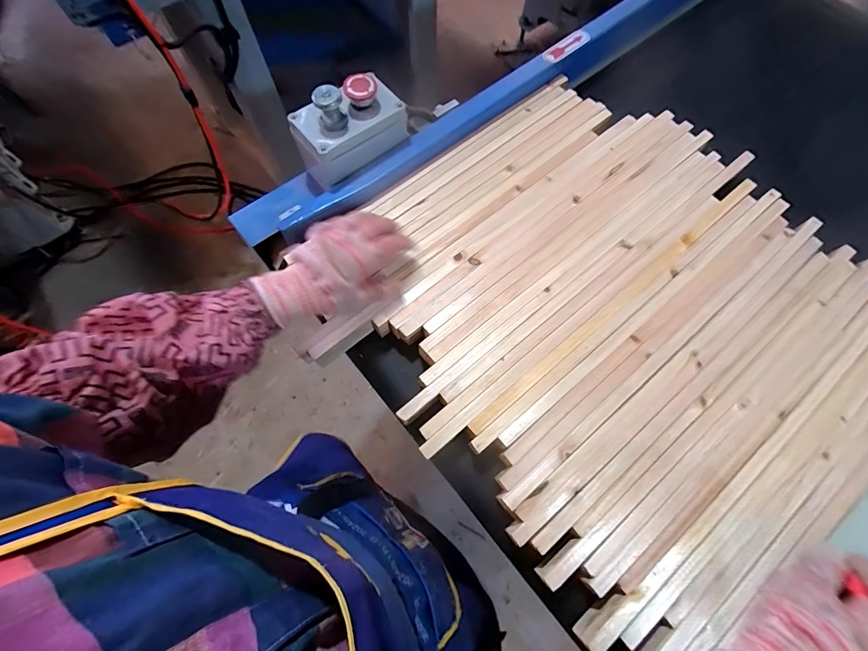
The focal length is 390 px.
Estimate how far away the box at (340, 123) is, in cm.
48.8
